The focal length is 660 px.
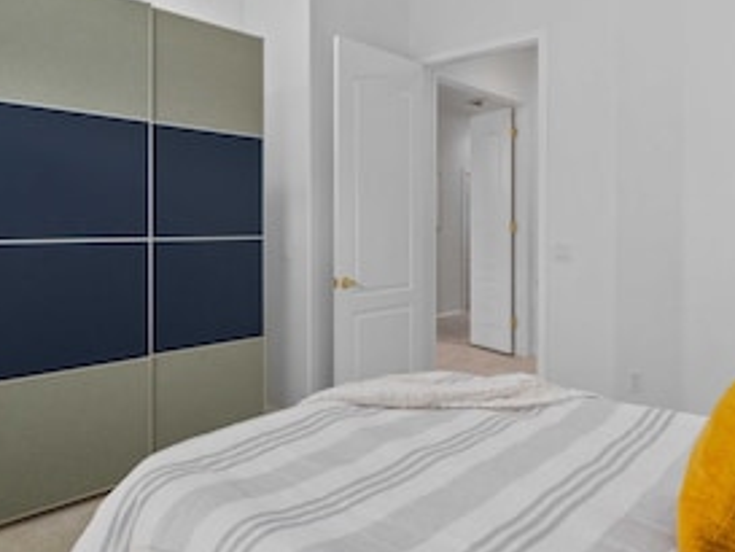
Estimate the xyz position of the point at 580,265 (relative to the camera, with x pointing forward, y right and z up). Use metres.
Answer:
(3.66, 1.16, 0.06)

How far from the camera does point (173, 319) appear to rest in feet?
10.1

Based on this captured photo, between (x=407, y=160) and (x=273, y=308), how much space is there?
3.99ft

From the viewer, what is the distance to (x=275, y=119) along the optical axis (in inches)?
154

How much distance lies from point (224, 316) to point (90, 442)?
88 centimetres

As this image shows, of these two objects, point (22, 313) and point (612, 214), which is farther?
point (612, 214)

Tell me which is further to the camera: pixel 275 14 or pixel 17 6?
pixel 275 14

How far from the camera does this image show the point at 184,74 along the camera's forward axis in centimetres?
309

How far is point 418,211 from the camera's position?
408cm

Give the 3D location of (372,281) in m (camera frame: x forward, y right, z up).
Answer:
(3.79, 0.02, -0.03)

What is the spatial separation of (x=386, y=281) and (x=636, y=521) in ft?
8.62

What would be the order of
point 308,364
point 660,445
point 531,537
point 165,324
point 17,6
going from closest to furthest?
point 531,537 < point 660,445 < point 17,6 < point 165,324 < point 308,364

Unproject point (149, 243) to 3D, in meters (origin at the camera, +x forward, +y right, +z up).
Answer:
(2.97, -1.01, 0.15)

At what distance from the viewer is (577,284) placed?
367 cm

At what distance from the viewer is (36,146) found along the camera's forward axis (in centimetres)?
258

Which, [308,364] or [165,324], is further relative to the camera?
[308,364]

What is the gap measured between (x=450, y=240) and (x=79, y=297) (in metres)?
5.83

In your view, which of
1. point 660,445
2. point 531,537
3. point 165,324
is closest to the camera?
point 531,537

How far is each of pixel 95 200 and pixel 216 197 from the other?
0.65 metres

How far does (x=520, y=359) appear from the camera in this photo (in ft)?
19.7

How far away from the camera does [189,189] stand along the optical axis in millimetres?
3140

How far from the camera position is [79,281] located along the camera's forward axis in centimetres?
273

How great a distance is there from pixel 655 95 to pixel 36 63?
301 cm
